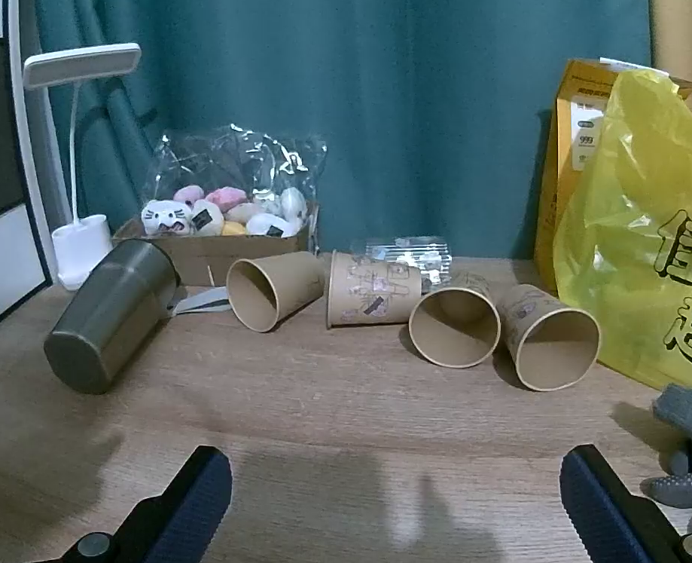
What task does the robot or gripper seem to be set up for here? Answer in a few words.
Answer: Picking up tipped-over cups
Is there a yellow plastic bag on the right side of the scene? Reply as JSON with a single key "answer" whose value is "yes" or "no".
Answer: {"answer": "yes"}
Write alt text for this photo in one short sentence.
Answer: Brown paper cups and a dark tumbler lie on their sides on a wooden table in front of a teal curtain.
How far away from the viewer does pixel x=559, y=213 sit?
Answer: About 450 mm.
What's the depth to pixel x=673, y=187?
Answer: About 304 mm.
